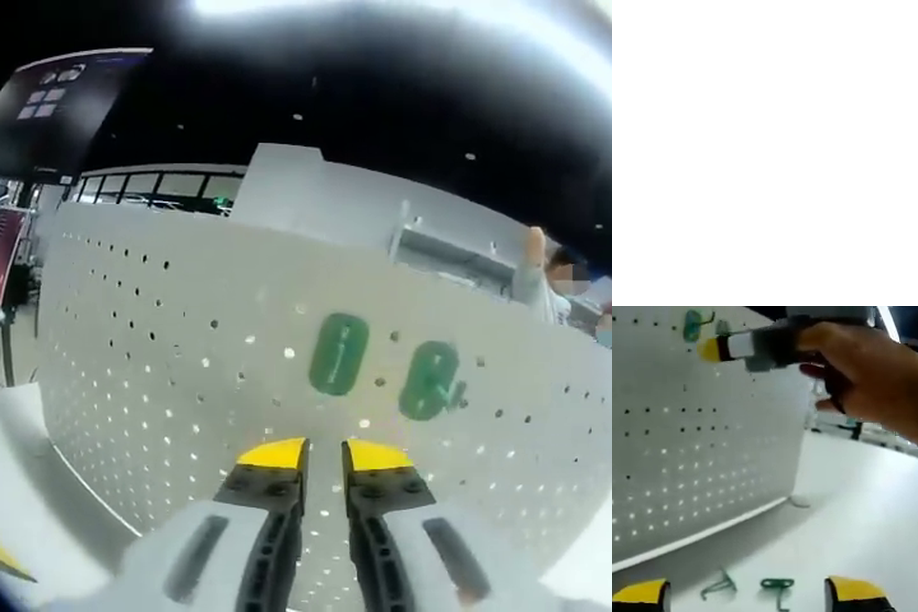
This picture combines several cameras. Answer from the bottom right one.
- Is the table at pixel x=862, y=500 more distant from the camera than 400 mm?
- yes
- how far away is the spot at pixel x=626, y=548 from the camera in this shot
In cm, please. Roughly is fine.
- roughly 25 cm
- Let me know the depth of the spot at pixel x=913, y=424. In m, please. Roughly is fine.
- roughly 0.12 m
